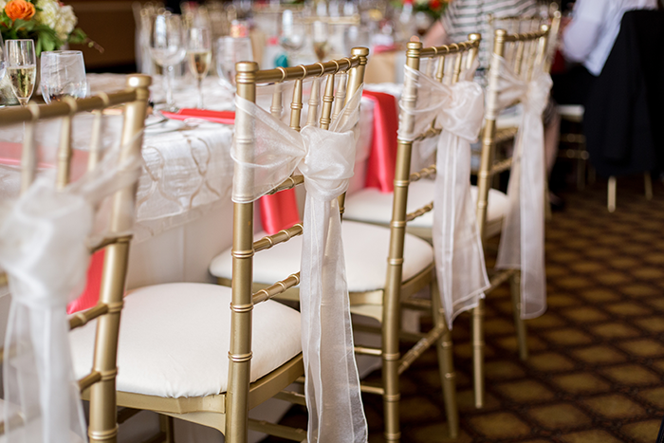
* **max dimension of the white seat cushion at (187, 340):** 41 centimeters
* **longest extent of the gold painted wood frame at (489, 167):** 91 centimeters
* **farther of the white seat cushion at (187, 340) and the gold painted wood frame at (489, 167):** the gold painted wood frame
